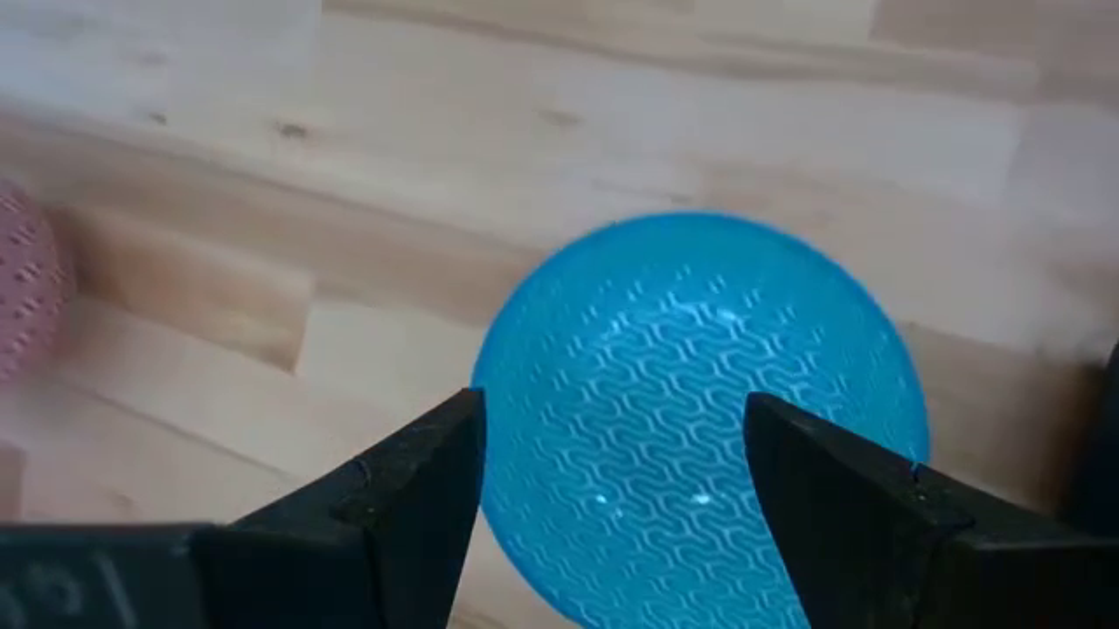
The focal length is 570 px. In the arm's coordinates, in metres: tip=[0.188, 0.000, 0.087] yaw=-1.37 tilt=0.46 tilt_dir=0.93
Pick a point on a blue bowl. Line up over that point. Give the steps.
Blue bowl: at (689, 311)
Spot straight below the gripper: (651, 384)
Gap right in the image: about 0.010 m
Gap up in the image: about 0.018 m
Image right, in the arm's axes = (cos(yaw), sin(yaw)) = (cos(-1.37), sin(-1.37)) = (0.199, -0.980)
Image up, in the arm's axes = (-sin(yaw), cos(yaw)) = (0.980, 0.199)
Move = gap right * image right + gap up * image up = 0.010 * (0.199, -0.980) + 0.018 * (0.980, 0.199) = (0.020, -0.006) m
Goal = tip + move = (0.188, 0.000) + (0.020, -0.006) = (0.208, -0.006) m
Distance to move = sqrt(0.020^2 + (-0.006)^2) = 0.021 m
Lined up before moving (within 0.02 m)? 0.021 >= 0.02, so no
